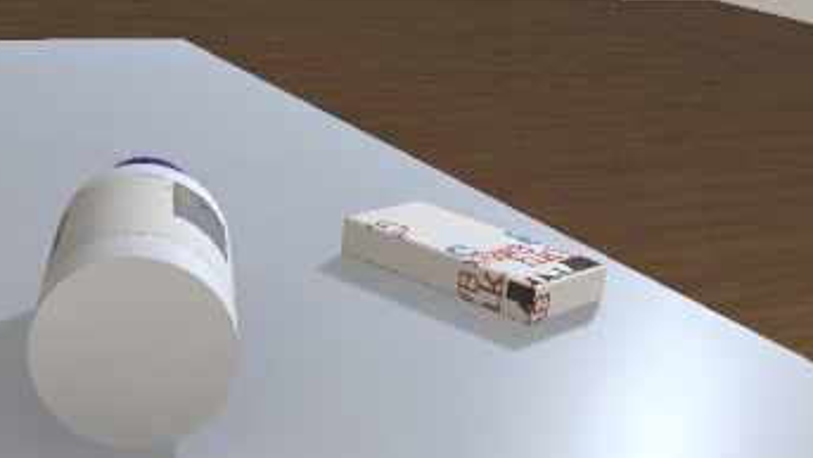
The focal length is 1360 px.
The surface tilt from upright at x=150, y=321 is 0°.
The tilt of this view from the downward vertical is 73°.
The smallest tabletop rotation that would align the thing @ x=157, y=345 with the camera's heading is 10°.
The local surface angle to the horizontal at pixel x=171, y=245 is 18°.
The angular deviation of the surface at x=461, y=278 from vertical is 0°.
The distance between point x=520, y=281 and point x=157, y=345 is 5.1 in.
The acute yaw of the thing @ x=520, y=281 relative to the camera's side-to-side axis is 42°.
